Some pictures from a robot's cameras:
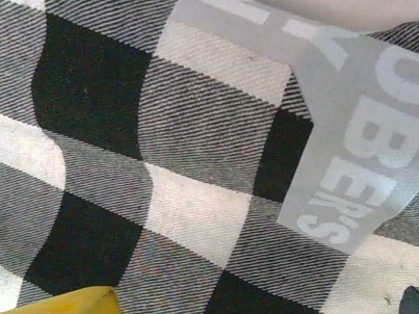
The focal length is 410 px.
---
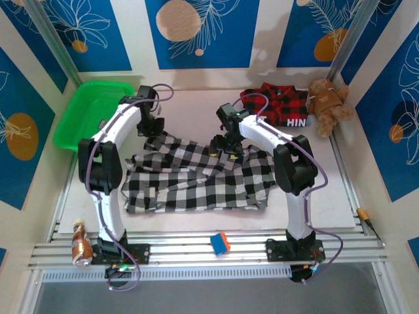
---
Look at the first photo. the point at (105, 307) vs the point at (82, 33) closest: the point at (105, 307)
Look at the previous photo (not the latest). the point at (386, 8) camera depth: 10 centimetres
